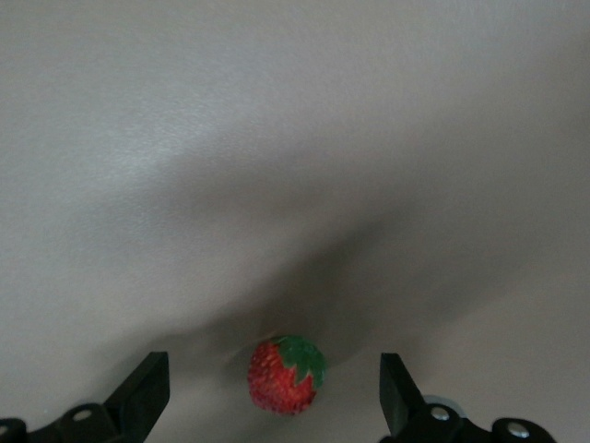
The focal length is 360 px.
Q1. Depth comparison between the spot at <87, 175> and the spot at <253, 430>: which is farther?
A1. The spot at <253, 430> lies farther out.

Q2. Please report the distance between the lens and the spot at <290, 28>. Measure in cm. Roughly is fine.
A2. Close to 15cm.

Q3. Find the depth of the spot at <59, 109>. Measure in cm. Roughly is fine.
A3. 14cm or so.

Q4. how far the spot at <191, 330> from the spot at <430, 45>
Measure in cm. Roughly is fine.
A4. Straight line: 17cm.

Q5. Determine whether the spot at <431, 411> is positioned at a distance of less than 6cm from the camera. Reply YES or NO.
A5. NO.

Q6. how far away is the spot at <430, 45> from the camera in this shot
Measure in cm. Roughly is fine.
A6. The camera is 16cm from the spot at <430, 45>.

Q7. Checking: how far is the spot at <191, 330> from my camera right now in cm? Roughly is fine.
A7. Depth: 16cm.

